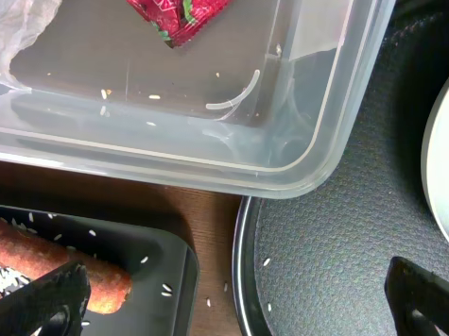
claw alignment to the tissue at (3, 25):
left by 4.8 inches, then up by 2.7 inches
in-plane offset from the gripper's centerline to the tub at (315, 157):
right by 1.0 inches, then up by 1.2 inches
TCP lateral offset to the shallow black tray at (168, 270):
left by 1.9 inches
